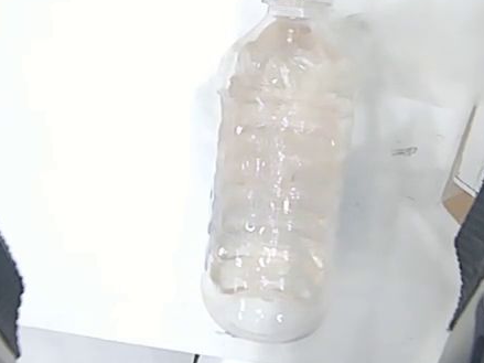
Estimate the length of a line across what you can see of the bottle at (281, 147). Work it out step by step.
Real span ≈ 5.9 cm
Endpoints: (218, 142), (345, 154)
Span in the image = sqrt((345 - 218)^2 + (154 - 142)^2) = 128 px
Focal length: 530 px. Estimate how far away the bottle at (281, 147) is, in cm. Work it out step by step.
Depth = focal length * real span / span in the image = 530 * 5.9 / 128 = 24.4 cm
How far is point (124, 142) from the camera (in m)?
0.296
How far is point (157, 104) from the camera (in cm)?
28.9
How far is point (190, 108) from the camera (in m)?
0.289
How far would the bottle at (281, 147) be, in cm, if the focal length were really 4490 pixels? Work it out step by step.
Depth = focal length * real span / span in the image = 4490 * 5.9 / 128 = 207.0 cm
